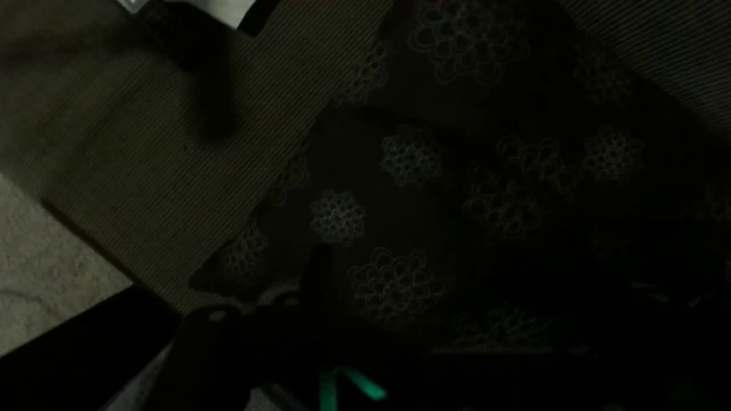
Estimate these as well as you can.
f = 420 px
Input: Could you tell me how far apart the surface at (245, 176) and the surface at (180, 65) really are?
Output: 6.1 inches
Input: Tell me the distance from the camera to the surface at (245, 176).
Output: 20.9 inches
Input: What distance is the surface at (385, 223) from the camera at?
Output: 13.9 inches
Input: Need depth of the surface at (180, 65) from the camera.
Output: 20.2 inches
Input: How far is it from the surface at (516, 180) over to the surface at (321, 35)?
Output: 12.5 inches
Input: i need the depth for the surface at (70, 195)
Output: 20.7 inches
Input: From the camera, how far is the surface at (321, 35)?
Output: 20.2 inches
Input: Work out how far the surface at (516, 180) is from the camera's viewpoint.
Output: 12.7 inches
